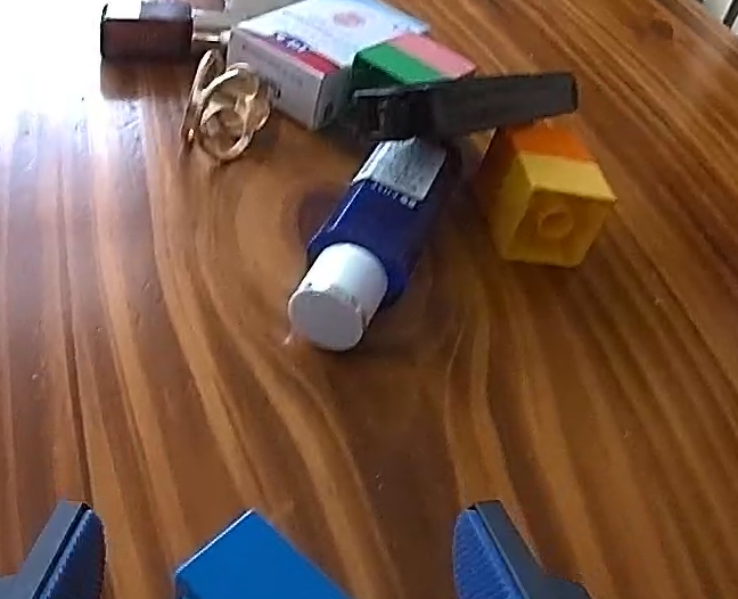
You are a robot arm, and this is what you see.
Let me know the depth of the yellow-orange brick seen at (548, 195). I need it in inches. Leave out the unit.
8.4

Quick one: the white box seen at (331, 52) nearer the lens than the black bar seen at (468, 104)? Reply YES or NO.
NO

How far away from the viewer does the brown key fob seen at (149, 30) sit, in inches? Leave out the unit.
9.9

please estimate depth for the blue tube seen at (377, 235)
I need it in inches. Leave out the unit.
7.5

whether the spot at (629, 410) is farther from the viewer than the spot at (234, 556)
Reply YES or NO.
YES

